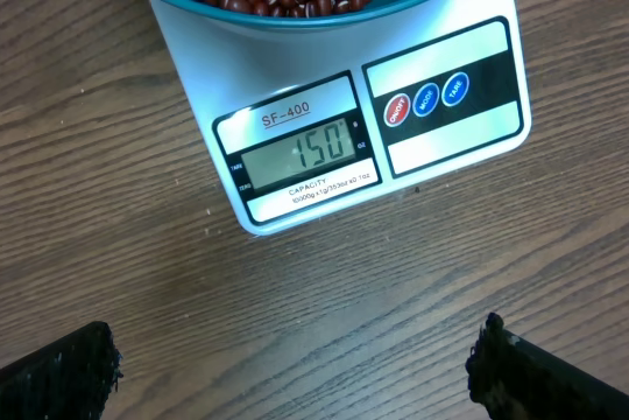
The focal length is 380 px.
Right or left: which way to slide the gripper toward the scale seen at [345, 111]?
Right

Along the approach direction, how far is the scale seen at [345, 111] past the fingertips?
10.8 cm

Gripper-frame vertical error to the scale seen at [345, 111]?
Up: 3.6 cm

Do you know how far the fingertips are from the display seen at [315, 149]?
10.7 cm

